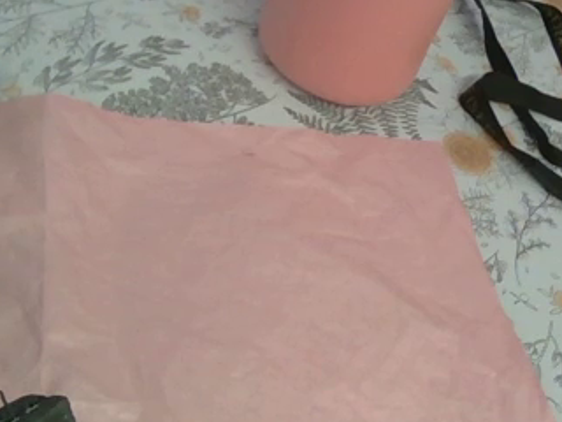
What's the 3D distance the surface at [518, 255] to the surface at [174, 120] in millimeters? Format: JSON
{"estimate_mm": 244}
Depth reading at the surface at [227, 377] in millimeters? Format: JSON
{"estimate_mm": 397}
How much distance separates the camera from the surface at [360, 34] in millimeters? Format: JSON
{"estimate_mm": 489}
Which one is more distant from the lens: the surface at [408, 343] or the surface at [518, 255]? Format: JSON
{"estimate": "surface at [518, 255]"}
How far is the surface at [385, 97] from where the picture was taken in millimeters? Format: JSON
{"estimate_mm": 538}
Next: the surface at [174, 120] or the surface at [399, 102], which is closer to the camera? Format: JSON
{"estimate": "surface at [174, 120]"}
